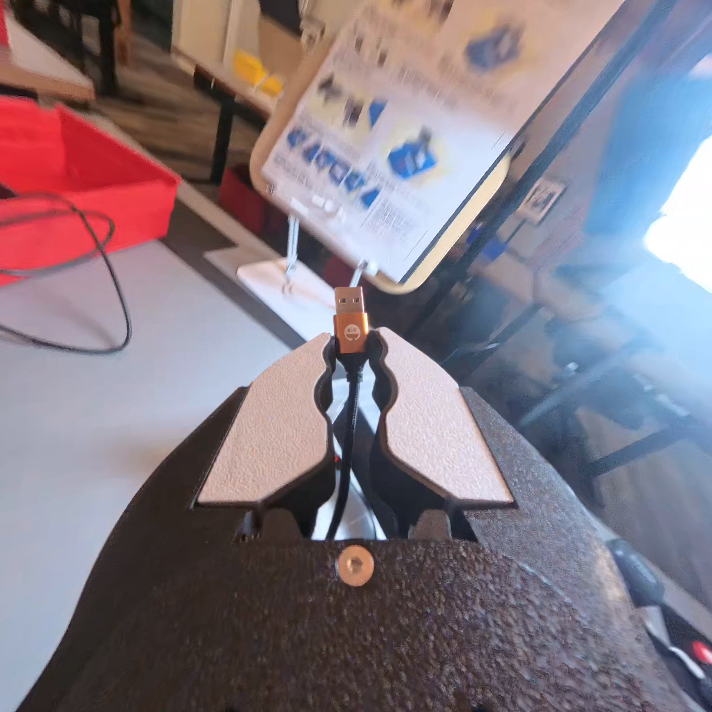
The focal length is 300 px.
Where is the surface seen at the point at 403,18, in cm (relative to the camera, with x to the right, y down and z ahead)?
(6.3, -44.6, 39.4)

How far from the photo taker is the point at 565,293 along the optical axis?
1712mm

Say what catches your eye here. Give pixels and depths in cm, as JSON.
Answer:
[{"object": "orange plug", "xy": [349, 333], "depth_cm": 12.7}, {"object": "table", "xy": [115, 424], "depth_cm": 29.3}]

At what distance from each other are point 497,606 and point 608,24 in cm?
59.0

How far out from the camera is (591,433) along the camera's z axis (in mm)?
2331

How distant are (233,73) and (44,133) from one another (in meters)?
2.110

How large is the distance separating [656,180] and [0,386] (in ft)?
2.252

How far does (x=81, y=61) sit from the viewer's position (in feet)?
8.394

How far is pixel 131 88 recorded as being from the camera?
2950 millimetres

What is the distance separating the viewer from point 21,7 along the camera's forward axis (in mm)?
2436

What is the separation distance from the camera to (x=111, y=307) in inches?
14.86

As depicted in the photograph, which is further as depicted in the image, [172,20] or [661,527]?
[172,20]

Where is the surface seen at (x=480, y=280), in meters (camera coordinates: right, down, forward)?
(0.647, -0.394, 1.558)

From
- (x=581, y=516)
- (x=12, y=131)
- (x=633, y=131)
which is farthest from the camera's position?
(x=12, y=131)

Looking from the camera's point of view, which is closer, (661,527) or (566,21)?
(566,21)

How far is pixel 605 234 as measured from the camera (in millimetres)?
422

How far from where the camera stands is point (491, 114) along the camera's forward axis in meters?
0.376

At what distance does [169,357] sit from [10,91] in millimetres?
752
